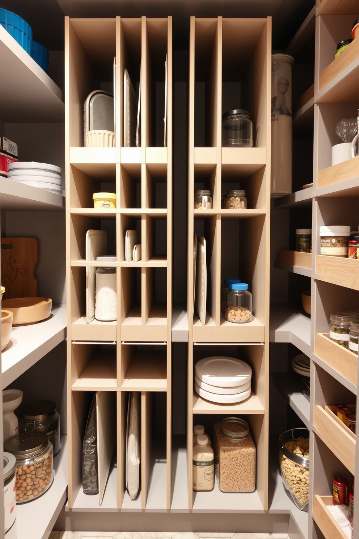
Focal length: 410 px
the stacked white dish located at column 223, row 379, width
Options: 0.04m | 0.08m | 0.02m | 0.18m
0.18m
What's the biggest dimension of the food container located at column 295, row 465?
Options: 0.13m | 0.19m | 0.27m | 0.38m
0.27m
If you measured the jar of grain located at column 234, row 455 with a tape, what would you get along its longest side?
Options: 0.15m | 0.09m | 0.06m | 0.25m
0.25m
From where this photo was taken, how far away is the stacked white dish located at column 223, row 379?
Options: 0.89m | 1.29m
1.29m
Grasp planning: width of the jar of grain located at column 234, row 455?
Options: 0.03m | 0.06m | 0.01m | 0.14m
0.14m
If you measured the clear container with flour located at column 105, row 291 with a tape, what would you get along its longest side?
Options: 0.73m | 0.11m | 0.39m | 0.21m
0.21m
